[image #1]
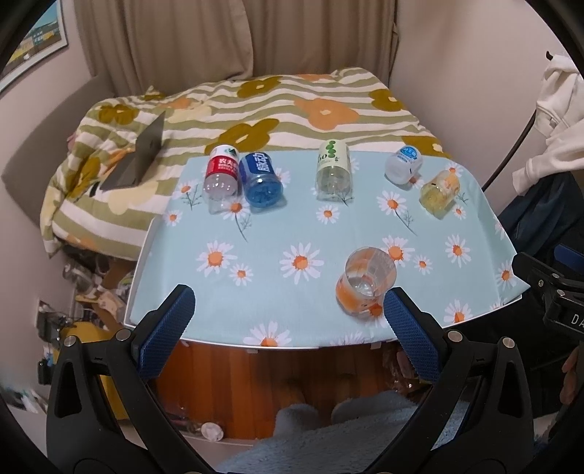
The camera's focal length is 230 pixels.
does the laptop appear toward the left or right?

left

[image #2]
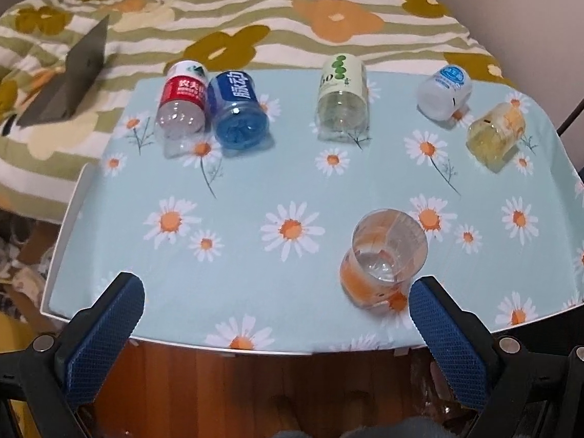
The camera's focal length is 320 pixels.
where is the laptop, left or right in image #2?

left

